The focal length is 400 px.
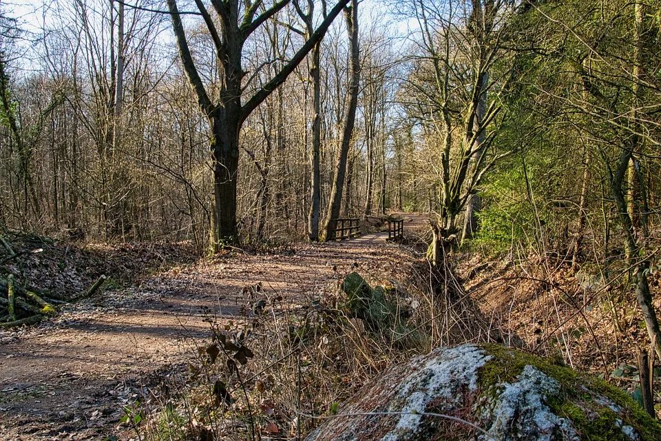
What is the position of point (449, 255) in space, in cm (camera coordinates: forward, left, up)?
(901, -268, -80)

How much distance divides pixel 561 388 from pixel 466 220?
15.1m

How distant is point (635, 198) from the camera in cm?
648

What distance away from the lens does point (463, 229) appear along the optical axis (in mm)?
15805

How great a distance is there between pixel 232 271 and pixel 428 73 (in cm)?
819

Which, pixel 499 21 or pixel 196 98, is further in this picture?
pixel 196 98

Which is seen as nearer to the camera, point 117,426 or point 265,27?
point 117,426

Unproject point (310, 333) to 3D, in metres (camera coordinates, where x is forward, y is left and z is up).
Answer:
(4.46, 0.22, -1.25)

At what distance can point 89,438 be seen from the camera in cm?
359

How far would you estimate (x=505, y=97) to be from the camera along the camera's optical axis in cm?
895

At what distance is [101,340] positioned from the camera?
5.90 m

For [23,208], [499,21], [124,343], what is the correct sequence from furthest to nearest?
[23,208]
[499,21]
[124,343]

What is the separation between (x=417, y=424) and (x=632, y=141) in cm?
511

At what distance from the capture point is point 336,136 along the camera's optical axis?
29.7 meters

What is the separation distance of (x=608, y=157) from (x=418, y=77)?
5.95m

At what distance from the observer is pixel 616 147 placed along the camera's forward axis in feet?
19.1

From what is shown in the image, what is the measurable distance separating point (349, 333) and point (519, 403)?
8.05 ft

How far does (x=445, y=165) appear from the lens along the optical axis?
350 inches

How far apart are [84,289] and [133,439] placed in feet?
24.5

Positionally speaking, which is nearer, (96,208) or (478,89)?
(478,89)

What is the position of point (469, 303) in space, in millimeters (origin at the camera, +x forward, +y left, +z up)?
(4035, -1402, -835)

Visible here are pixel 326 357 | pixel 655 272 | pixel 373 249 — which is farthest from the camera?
pixel 373 249

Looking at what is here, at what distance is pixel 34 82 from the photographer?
2256 centimetres
